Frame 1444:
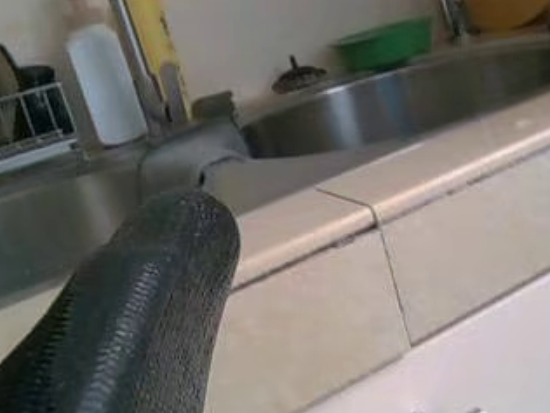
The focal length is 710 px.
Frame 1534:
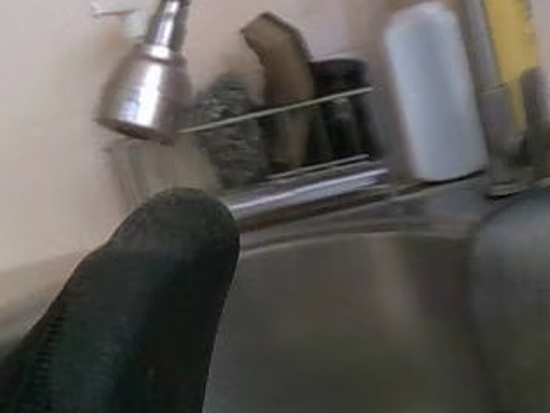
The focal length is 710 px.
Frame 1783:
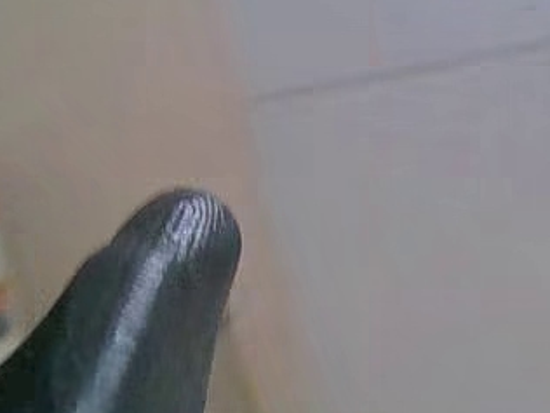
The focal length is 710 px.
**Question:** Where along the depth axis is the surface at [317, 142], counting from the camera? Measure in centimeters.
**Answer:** Along the camera's viewing axis, the surface at [317, 142] is 44.6 cm out.

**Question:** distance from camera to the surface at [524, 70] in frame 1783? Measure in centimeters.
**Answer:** The estimated depth of the surface at [524, 70] in frame 1783 from the camera is 40.1 cm.

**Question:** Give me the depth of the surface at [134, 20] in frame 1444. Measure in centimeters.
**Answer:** The camera is separated from the surface at [134, 20] in frame 1444 by 84.1 cm.

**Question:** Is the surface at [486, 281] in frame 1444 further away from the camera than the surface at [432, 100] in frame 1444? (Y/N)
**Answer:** N

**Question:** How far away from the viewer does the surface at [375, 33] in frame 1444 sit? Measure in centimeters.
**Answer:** Along the camera's viewing axis, the surface at [375, 33] in frame 1444 is 94.2 cm out.

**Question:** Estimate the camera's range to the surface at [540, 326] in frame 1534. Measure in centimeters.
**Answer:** The z-distance from the camera to the surface at [540, 326] in frame 1534 is 34.3 cm.

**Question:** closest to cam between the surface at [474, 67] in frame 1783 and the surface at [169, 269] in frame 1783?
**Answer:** Measured from the camera, the closer of the surface at [474, 67] in frame 1783 and the surface at [169, 269] in frame 1783 is the surface at [169, 269] in frame 1783.

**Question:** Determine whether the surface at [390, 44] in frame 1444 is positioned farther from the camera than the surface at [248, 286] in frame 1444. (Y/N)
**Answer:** Y

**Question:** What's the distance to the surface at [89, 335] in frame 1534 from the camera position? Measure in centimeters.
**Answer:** Measured from the camera, the surface at [89, 335] in frame 1534 is 6.9 cm away.

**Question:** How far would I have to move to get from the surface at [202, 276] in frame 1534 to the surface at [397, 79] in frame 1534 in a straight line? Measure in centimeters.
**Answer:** The actual distance between the surface at [202, 276] in frame 1534 and the surface at [397, 79] in frame 1534 is close to 45.6 cm.

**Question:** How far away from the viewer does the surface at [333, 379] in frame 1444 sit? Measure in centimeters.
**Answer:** As far as I can tell, the surface at [333, 379] in frame 1444 is 37.4 cm from the camera.

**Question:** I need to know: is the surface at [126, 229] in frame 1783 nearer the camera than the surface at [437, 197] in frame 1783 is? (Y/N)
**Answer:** Y

